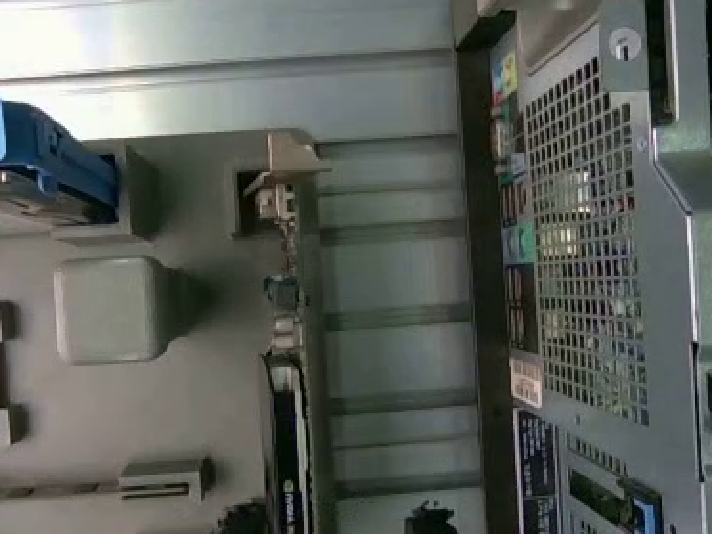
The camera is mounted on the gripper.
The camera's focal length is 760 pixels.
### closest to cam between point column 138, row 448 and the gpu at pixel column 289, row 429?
the gpu at pixel column 289, row 429

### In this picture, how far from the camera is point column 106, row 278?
about 20.1 cm

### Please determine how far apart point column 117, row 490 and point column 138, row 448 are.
about 2.7 cm

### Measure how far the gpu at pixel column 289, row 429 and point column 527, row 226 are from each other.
about 12.7 cm

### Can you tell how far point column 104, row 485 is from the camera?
about 32.6 cm

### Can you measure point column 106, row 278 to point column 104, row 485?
about 16.4 cm

